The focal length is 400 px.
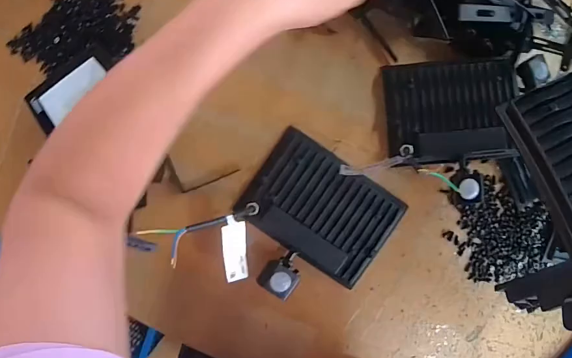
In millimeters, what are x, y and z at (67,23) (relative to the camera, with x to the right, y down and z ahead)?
(-313, -219, 484)

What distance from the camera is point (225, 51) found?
9.74 inches

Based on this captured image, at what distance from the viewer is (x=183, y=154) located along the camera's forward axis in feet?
1.661

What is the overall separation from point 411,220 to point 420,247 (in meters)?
0.040

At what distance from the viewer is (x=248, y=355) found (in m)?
0.516

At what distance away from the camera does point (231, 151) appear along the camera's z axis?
505mm

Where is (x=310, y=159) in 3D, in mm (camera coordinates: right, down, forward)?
(30, -24, 486)

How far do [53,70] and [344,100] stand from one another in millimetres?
423

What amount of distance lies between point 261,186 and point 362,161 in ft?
0.438

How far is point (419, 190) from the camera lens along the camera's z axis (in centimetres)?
50.5

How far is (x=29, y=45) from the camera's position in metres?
0.498

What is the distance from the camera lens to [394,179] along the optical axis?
1.647ft

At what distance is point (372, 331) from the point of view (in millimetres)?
517

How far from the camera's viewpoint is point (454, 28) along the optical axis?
0.501 m

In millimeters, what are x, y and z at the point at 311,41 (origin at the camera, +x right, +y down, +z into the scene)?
(34, -175, 496)

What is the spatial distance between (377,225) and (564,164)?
0.961 ft
